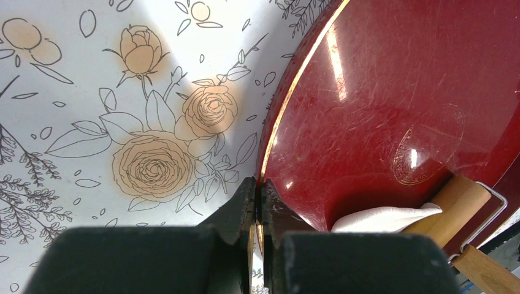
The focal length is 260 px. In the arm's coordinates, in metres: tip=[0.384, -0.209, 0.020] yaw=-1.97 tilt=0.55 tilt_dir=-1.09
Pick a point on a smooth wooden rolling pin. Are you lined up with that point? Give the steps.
Smooth wooden rolling pin: at (463, 196)
Spot straight below the gripper: (251, 173)
Offset right in the picture ~ 0.168 m
Offset up in the picture ~ -0.042 m
Picture right, in the arm's axes = (cos(yaw), sin(yaw)) = (cos(-1.97), sin(-1.97)) = (-0.389, -0.921)
Picture up, in the arm's axes = (-sin(yaw), cos(yaw)) = (0.921, -0.389)
Move = offset right * picture right + offset up * picture up = 0.168 * (-0.389, -0.921) + (-0.042) * (0.921, -0.389) = (-0.104, -0.138) m
Goal = tip + move = (0.384, -0.209) + (-0.104, -0.138) = (0.280, -0.347) m
Length of the move = sqrt((-0.104)**2 + (-0.138)**2) = 0.173 m
Lined up (within 0.02 m)? 0.173 >= 0.02, so no
